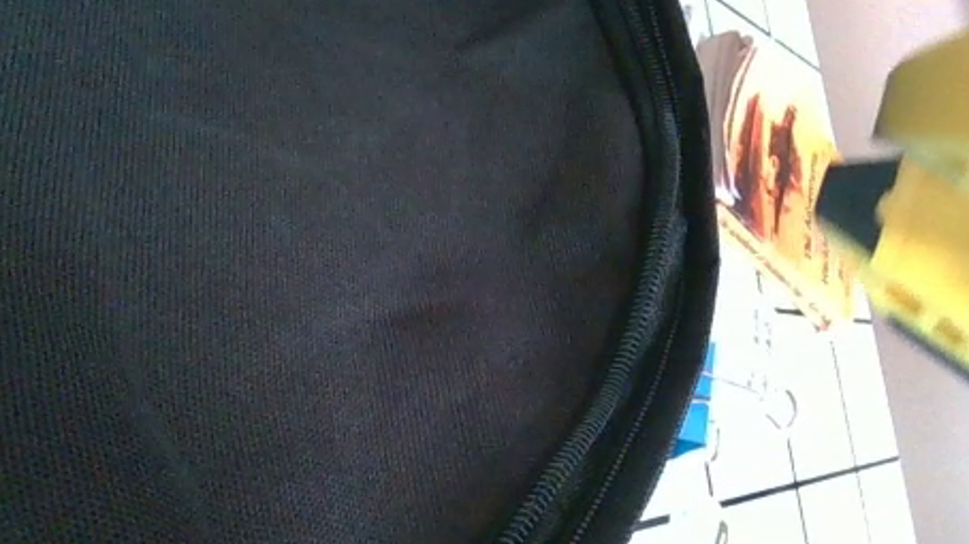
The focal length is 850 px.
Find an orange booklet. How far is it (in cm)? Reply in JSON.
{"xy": [767, 116], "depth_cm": 47.2}
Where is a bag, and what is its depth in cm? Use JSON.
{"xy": [235, 323], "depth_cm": 17.1}
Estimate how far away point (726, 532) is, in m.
0.40
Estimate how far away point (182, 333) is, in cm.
16.2
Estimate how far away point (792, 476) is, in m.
0.47
